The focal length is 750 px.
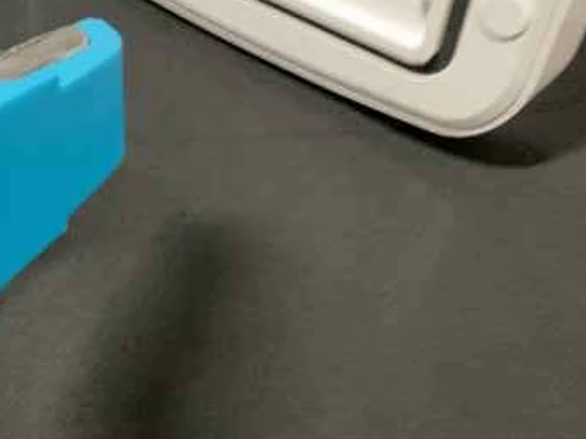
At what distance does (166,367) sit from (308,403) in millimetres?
36

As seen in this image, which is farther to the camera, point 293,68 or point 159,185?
point 293,68

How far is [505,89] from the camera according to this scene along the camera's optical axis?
0.770ft

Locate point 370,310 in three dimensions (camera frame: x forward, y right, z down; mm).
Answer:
(212, 20, 24)

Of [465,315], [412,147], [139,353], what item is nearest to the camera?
[139,353]

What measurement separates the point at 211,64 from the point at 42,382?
5.94 inches

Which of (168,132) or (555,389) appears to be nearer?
(555,389)

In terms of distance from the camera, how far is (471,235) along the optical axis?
0.24 meters

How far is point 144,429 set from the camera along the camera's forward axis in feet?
0.59

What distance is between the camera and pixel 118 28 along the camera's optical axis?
308 millimetres

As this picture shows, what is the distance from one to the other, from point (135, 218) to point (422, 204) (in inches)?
3.53

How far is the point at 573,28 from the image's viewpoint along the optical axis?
231 millimetres

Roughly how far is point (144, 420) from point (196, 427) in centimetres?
1.2

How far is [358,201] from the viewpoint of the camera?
243 mm

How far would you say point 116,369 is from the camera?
190 millimetres

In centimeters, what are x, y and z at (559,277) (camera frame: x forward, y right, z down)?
(22.8, 7.4, 1.5)

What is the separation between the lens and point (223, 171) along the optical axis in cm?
24.7

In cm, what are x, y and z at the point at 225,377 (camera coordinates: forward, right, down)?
(19.2, -1.7, 3.9)

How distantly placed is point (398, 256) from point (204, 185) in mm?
64

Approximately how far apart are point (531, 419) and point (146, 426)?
0.09 m

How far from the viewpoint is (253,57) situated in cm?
29.9

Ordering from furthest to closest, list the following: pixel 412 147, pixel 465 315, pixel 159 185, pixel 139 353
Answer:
1. pixel 412 147
2. pixel 159 185
3. pixel 465 315
4. pixel 139 353
